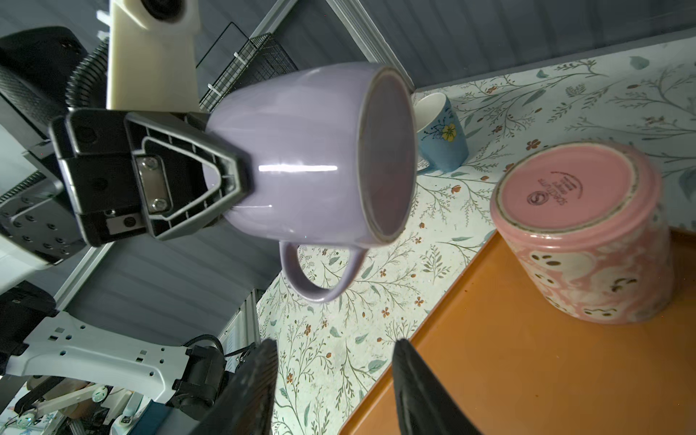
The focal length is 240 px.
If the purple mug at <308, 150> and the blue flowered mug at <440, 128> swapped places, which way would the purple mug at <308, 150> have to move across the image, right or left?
right

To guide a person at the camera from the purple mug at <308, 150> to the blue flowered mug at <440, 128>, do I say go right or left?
right

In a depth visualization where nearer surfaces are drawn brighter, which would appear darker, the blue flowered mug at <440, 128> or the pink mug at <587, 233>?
the blue flowered mug

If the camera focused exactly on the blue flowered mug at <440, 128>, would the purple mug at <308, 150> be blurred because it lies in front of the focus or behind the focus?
in front of the focus

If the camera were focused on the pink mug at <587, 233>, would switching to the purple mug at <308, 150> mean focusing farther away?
no

